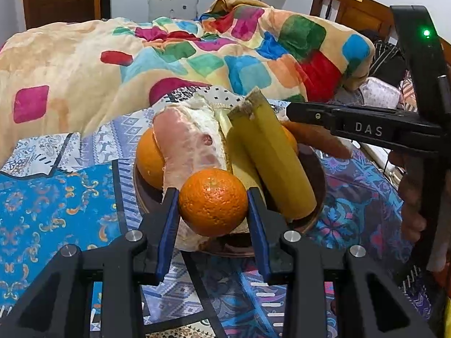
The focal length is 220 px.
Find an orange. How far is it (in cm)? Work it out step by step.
Position in the image: (212, 197)
Opposite edges: (188, 177), (237, 226)
Size in pixels = √((237 - 188)² + (226 - 177)²) = 69 px
Physical size ≈ 3.4 cm
Distance = focal length · physical size / size in pixels = 220 · 3.4 / 69 = 10.8 cm
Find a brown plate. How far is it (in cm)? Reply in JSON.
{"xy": [232, 244], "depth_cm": 15.6}
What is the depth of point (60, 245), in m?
0.15
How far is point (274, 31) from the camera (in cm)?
68.1
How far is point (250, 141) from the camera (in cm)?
15.9
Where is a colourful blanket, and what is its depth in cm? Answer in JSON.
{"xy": [57, 77], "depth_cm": 38.7}
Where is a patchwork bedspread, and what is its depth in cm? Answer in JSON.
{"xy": [61, 189], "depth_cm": 18.8}
